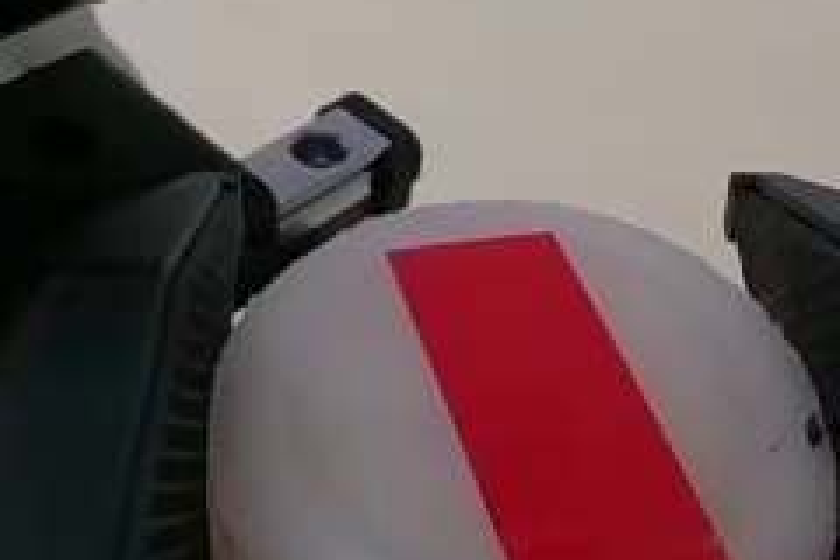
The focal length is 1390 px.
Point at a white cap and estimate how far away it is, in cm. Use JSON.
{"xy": [523, 491], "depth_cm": 7.7}
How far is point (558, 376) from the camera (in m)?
0.08
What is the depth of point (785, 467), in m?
0.08
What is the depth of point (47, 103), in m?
0.16
